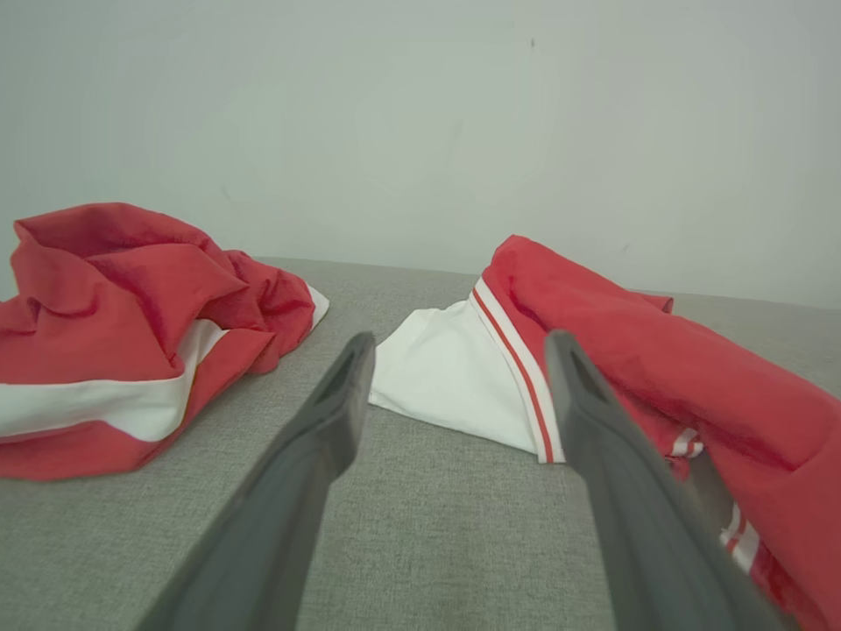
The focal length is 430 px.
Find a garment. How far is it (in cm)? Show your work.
Location: (55, 379)
Edge pixels: (12, 266), (178, 433)
Apparent size = sqrt((178 - 12)^2 + (433 - 266)^2) = 235 px
Actual size: about 11.2 cm
Depth = focal length * actual size / apparent size = 430 * 11.2 / 235 = 20.5 cm
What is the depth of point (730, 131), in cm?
56.2
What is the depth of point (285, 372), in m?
0.291
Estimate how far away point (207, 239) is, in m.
0.272
